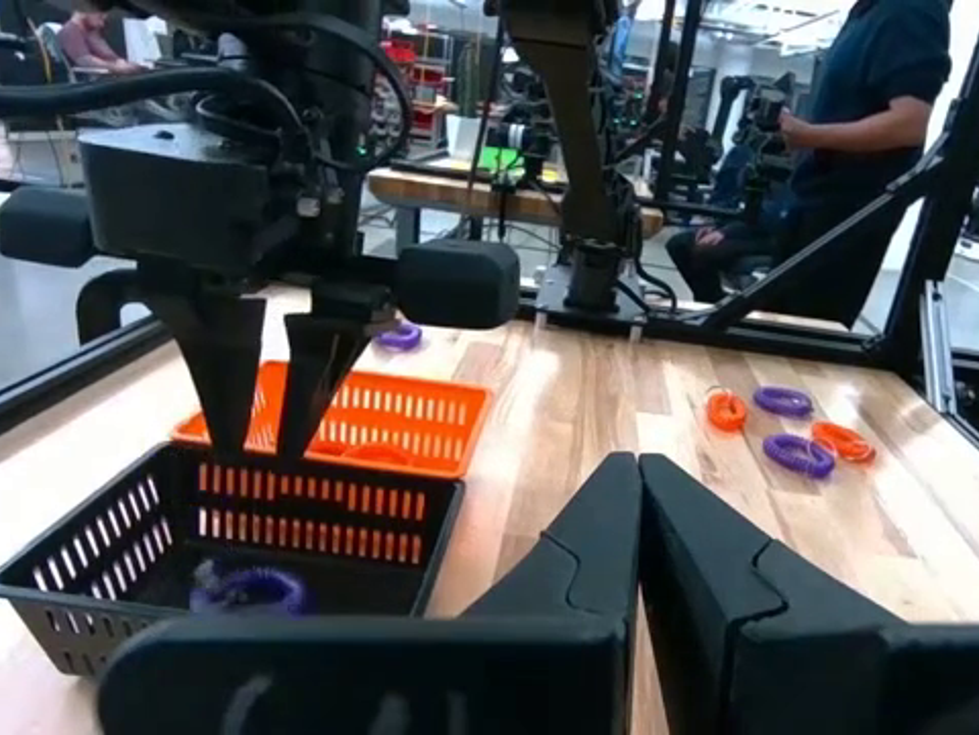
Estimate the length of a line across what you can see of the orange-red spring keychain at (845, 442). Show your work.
Real size ≈ 5.4 cm
Endpoints: (815, 425), (871, 458)
Size in pixels = √((871 − 815)² + (458 − 425)²) = 65 px
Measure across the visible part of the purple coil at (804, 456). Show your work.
Real size ≈ 5.7 cm
Endpoints: (763, 441), (832, 467)
Size in pixels = √((832 − 763)² + (467 − 441)²) = 74 px
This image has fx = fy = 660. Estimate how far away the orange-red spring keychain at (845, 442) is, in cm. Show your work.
Depth = focal length × real size ÷ size in pixels = 660 × 5.4 ÷ 65 = 54.8 cm
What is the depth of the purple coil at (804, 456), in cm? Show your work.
Depth = focal length × real size ÷ size in pixels = 660 × 5.7 ÷ 74 = 50.8 cm
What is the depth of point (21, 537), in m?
0.335
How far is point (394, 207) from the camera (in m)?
1.429
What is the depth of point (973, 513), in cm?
49.8
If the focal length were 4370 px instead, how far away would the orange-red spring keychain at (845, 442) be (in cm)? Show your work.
Depth = focal length × real size ÷ size in pixels = 4370 × 5.4 ÷ 65 = 363.0 cm
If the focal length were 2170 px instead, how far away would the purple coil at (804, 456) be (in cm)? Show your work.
Depth = focal length × real size ÷ size in pixels = 2170 × 5.7 ÷ 74 = 167.1 cm
